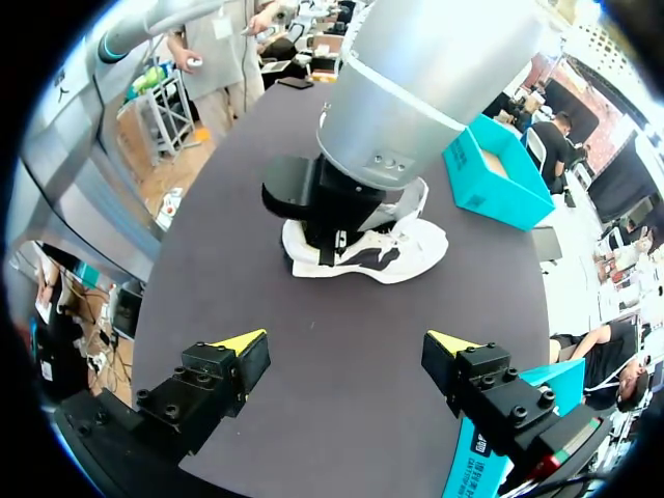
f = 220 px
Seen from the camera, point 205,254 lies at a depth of 13.6 inches.
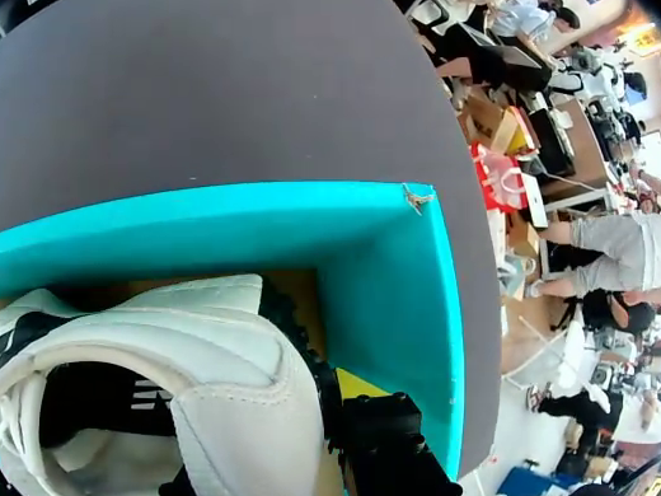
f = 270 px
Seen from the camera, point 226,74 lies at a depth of 8.5 inches.
